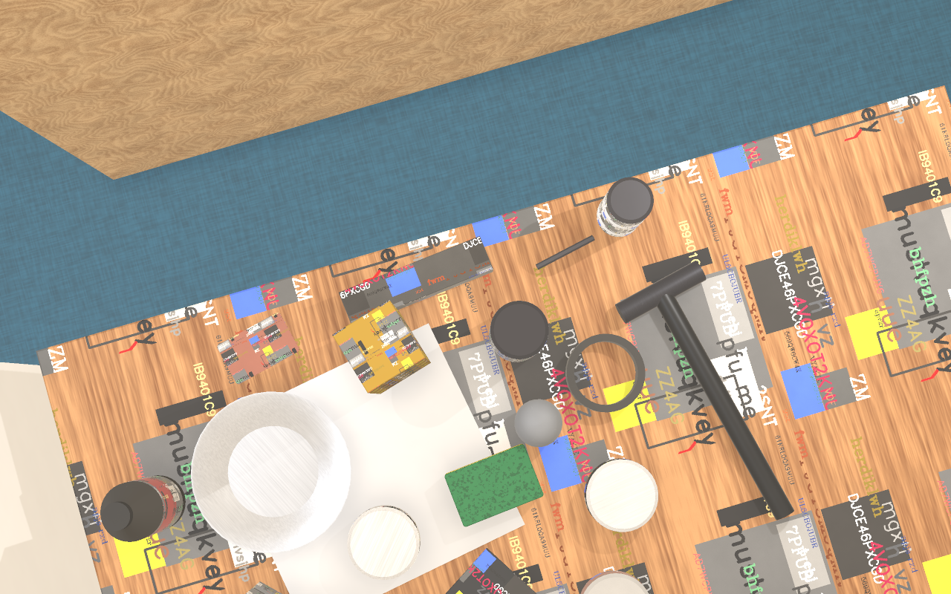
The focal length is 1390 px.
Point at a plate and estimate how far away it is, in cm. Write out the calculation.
Pixel: (271, 472)
Endpoints: (235, 401), (307, 544)
Size in pixels = sqrt((307 - 235)^2 + (544 - 401)^2) = 160 px
Physical size: about 18.9 cm
Depth = focal length * physical size / size in pixels = 1390 * 18.9 / 160 = 164.2 cm
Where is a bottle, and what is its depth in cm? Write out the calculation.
Pixel: (142, 508)
Endpoints: (134, 481), (152, 535)
Size in pixels = sqrt((152 - 134)^2 + (535 - 481)^2) = 57 px
Physical size: about 6.3 cm
Depth = focal length * physical size / size in pixels = 1390 * 6.3 / 57 = 153.6 cm
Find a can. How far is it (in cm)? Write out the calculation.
Pixel: (625, 206)
Endpoints: (607, 191), (640, 222)
Size in pixels = sqrt((640 - 607)^2 + (222 - 191)^2) = 45 px
Physical size: about 5.1 cm
Depth = focal length * physical size / size in pixels = 1390 * 5.1 / 45 = 157.5 cm
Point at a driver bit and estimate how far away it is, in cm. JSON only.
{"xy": [565, 252], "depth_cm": 167.6}
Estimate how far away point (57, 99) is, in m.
1.888
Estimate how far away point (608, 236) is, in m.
1.684
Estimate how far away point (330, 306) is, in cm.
167.7
